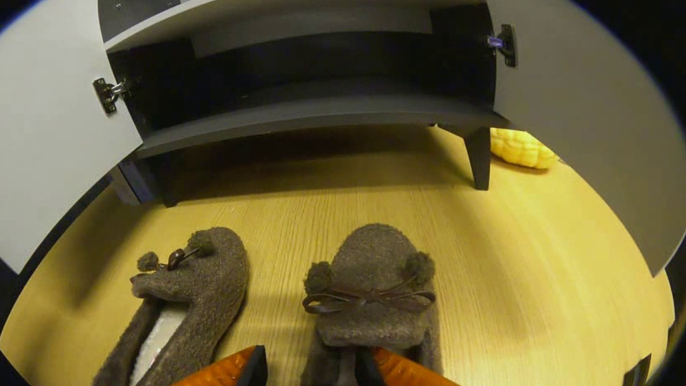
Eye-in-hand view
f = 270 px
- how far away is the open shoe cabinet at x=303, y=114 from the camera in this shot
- approximately 272 mm
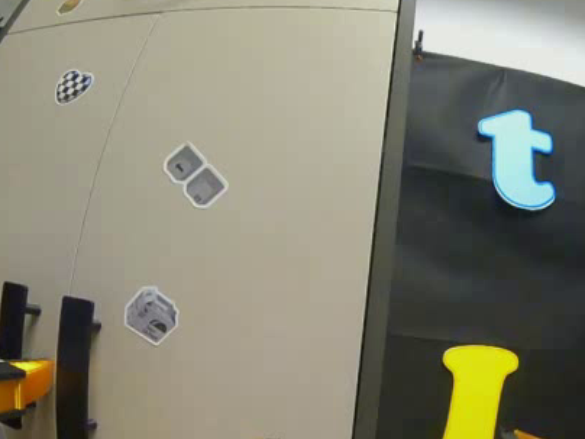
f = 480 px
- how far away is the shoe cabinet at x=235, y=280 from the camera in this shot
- approximately 347 mm
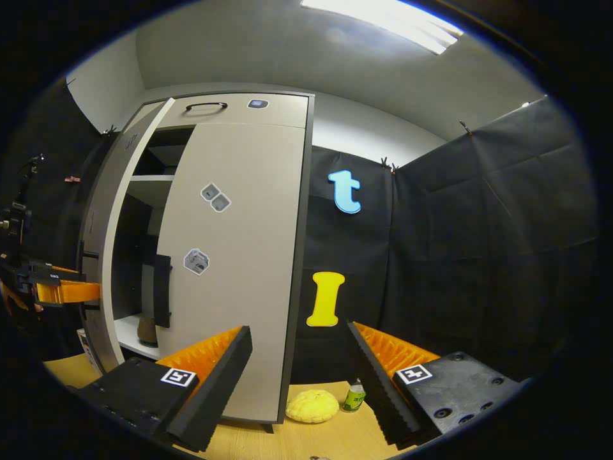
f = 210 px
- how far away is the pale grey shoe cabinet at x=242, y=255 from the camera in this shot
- approximately 322 mm
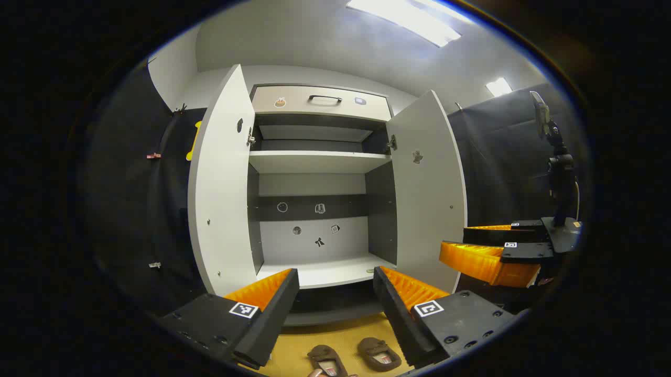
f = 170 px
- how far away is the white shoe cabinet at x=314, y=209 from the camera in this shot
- approximately 746 mm
